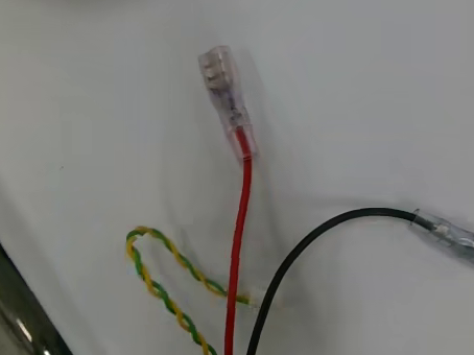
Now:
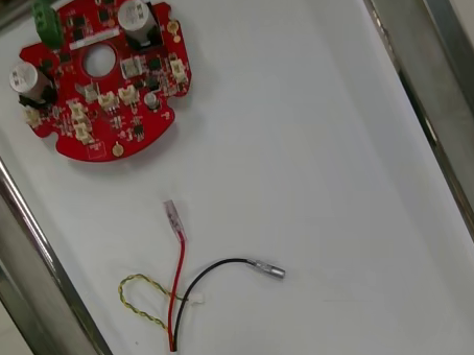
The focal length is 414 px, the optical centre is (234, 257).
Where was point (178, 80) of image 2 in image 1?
out of view
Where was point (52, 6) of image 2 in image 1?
out of view
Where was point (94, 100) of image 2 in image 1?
out of view
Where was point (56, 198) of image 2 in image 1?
out of view
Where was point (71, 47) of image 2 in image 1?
out of view
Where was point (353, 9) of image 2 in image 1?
out of view
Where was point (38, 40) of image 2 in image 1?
out of view
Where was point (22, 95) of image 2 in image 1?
out of view
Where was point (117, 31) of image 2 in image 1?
out of view
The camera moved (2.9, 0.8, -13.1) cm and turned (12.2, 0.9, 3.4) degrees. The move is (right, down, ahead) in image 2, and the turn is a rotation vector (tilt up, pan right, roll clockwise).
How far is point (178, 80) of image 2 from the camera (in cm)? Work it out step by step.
Match in image 1: out of view, so can't triangulate
Estimated depth ~ 20.4 cm
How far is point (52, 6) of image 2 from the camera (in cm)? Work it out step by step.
Match in image 1: out of view, so can't triangulate
Estimated depth ~ 21.9 cm
